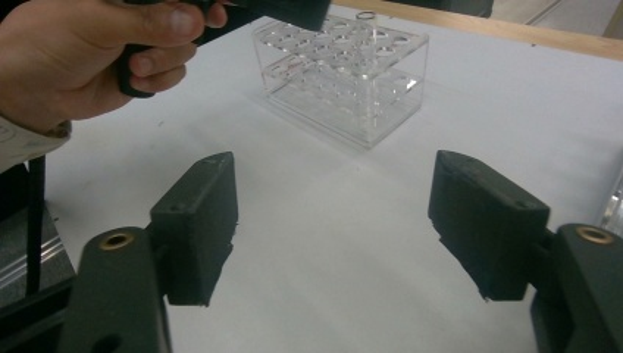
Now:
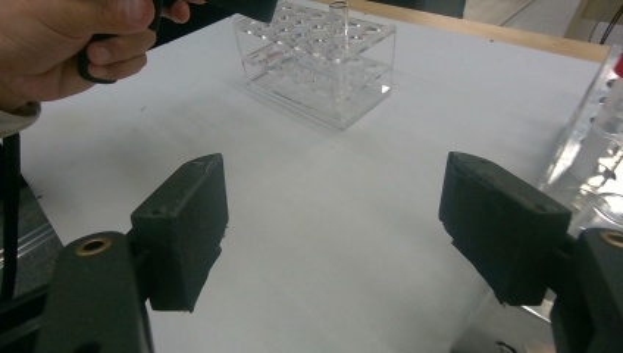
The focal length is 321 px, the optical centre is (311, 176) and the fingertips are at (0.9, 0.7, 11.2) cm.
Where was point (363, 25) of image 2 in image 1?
[392, 35]
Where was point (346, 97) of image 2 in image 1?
[372, 115]
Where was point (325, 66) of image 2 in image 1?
[350, 80]
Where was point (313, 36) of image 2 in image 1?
[337, 47]
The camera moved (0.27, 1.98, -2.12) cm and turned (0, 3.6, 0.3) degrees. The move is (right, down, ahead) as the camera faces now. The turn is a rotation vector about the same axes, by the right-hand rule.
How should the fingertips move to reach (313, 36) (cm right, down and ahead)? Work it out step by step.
In image 1: (337, 47)
Lens distortion: small, but the point shifts too little to triangulate reliably
Estimated depth ≈ 30.3 cm
Right of the camera = (x − centre x) × depth ÷ focal length = (313 − 311) × 30.3 ÷ 321 = 0.2 cm
Down from the camera = (y − centre y) × depth ÷ focal length = (36 − 176) × 30.3 ÷ 321 = -13.2 cm
Offset = (right, down, depth) − fingertips = (0.2, -13.2, 30.3) − (0.9, 0.7, 11.2) = (-0.7, -13.9, 19.1) cm
Is that point where the fingertips would close? no
